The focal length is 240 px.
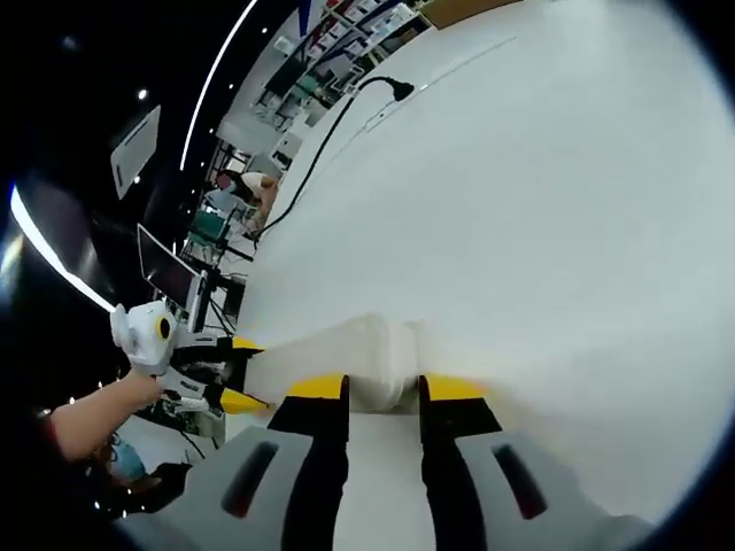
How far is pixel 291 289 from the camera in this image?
12.15 inches

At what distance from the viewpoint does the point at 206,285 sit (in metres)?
0.489

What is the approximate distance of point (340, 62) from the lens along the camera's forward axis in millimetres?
3547

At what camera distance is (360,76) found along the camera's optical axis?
11.802ft

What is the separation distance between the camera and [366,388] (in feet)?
0.361

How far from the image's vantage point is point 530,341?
0.304ft

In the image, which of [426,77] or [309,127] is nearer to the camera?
[426,77]

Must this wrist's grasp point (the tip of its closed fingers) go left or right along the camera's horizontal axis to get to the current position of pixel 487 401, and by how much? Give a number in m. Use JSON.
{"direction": "right", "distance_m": 0.039}

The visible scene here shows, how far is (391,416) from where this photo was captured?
12.7cm

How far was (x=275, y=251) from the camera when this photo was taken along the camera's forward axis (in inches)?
17.47

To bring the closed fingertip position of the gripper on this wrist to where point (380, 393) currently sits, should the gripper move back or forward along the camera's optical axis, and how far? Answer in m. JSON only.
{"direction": "back", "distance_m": 0.022}

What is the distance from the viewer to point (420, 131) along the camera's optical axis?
0.764ft

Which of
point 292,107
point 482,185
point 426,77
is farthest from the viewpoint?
point 292,107

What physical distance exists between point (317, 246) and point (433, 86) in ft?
0.895

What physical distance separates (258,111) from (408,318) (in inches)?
282.39

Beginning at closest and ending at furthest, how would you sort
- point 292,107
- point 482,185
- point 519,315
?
1. point 519,315
2. point 482,185
3. point 292,107

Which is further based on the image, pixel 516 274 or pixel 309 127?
pixel 309 127

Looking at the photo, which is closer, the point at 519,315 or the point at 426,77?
the point at 519,315

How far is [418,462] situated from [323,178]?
423 mm

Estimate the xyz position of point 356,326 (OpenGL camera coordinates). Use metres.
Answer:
(-0.014, -0.033, -0.132)

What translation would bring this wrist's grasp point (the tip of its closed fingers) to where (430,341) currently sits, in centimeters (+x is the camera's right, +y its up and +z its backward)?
(1.7, 1.3, -0.5)

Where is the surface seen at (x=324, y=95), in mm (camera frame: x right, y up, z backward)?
(-1089, 3305, -3733)

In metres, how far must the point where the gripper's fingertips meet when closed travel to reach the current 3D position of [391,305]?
0.049

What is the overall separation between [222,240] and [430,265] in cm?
192.7

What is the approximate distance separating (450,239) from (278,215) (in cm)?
52.5

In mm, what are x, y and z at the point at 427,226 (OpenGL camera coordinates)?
(34, 29, -171)

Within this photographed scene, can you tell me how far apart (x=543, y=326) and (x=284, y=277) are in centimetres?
34.1
